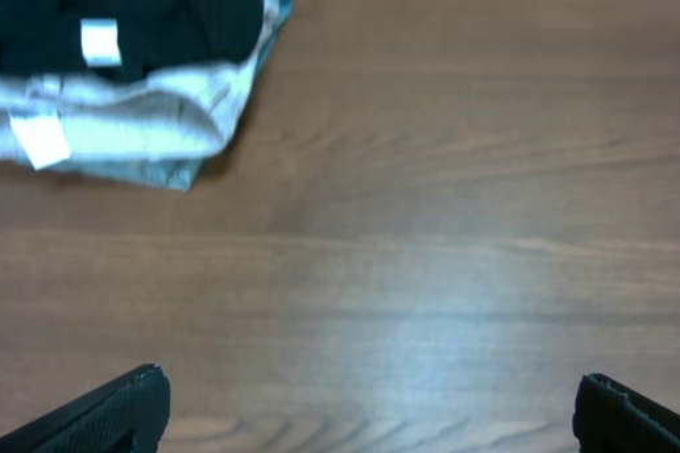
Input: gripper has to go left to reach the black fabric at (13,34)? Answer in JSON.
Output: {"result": true}
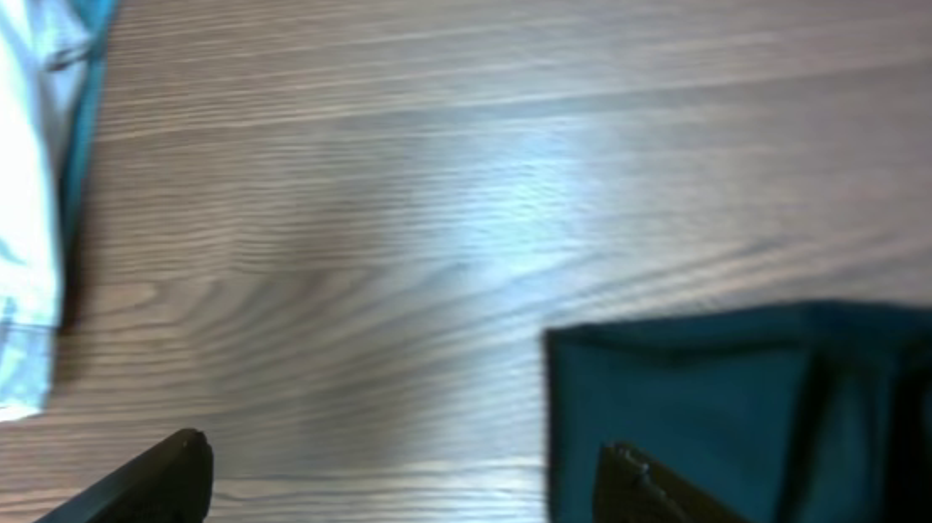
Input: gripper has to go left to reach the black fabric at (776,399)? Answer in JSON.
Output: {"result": false}
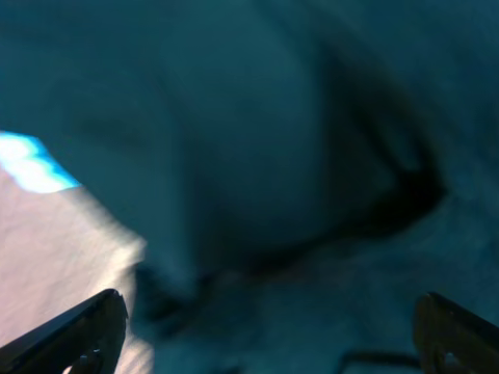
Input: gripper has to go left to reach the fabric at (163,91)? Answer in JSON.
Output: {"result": true}
